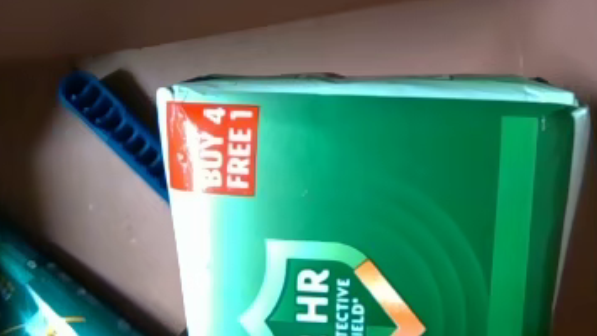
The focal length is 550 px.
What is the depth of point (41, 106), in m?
0.158
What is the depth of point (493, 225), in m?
0.063
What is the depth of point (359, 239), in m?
0.064
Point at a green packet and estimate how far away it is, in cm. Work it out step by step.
Pixel: (372, 194)
Opposite edges: (182, 273), (559, 273)
Apparent span = 559 - 182 = 377 px
Actual span ≈ 4.6 cm
Distance from the camera = focal length · actual span / apparent span = 550 · 4.6 / 377 = 6.7 cm
